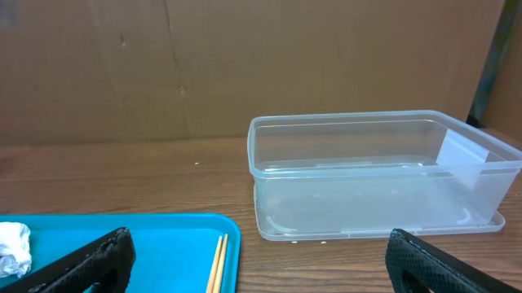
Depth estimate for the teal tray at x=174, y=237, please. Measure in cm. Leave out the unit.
34.6

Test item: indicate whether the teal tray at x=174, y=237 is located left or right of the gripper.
left

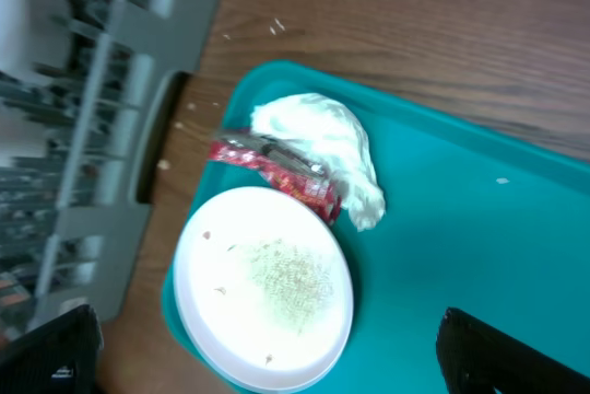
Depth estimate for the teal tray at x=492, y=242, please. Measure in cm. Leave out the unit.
25.3

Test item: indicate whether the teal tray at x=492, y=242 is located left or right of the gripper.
right

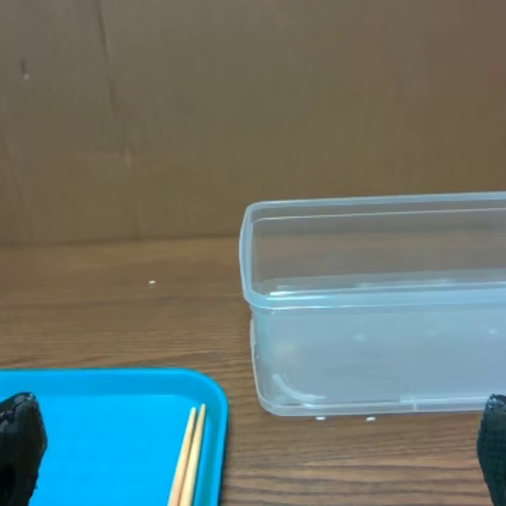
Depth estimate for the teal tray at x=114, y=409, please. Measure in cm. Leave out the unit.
34.6

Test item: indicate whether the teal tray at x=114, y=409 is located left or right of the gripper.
left

